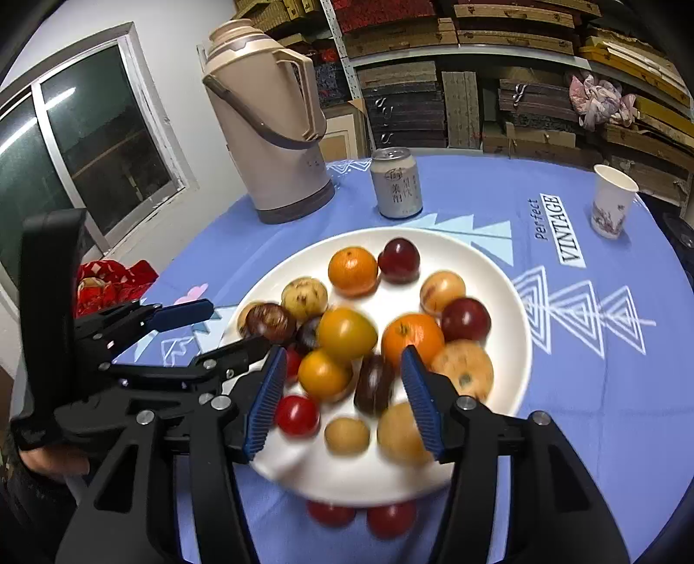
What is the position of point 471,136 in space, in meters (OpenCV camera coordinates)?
(0.610, -0.709, 1.011)

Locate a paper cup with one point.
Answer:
[610, 201]

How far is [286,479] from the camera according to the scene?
0.422 ft

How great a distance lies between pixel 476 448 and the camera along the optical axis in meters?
0.055

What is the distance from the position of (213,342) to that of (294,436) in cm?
17.0

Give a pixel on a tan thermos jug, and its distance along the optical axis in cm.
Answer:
(270,121), 33.5 cm

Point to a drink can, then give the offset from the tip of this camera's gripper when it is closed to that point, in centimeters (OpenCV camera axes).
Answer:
(396, 181), offset (6.7, -17.0, 19.1)

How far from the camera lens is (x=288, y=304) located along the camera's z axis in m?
0.228

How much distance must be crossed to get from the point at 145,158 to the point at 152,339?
4.210 feet

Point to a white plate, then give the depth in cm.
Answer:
(499, 277), 19.5 cm

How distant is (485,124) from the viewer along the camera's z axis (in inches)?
44.20

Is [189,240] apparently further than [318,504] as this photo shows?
Yes

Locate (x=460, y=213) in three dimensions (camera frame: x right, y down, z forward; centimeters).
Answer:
(16.3, -10.0, 33.5)

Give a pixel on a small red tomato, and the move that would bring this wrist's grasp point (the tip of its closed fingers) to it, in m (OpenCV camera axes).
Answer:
[297,415], offset (-0.031, 0.050, 0.032)

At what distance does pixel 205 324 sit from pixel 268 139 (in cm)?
27.3

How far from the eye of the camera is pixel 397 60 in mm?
883

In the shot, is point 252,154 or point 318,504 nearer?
point 318,504

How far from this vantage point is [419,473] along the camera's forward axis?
124 millimetres

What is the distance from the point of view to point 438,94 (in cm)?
93.3

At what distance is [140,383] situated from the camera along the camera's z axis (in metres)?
0.093

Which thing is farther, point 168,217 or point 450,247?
point 168,217

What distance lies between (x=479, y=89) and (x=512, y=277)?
1.164 metres
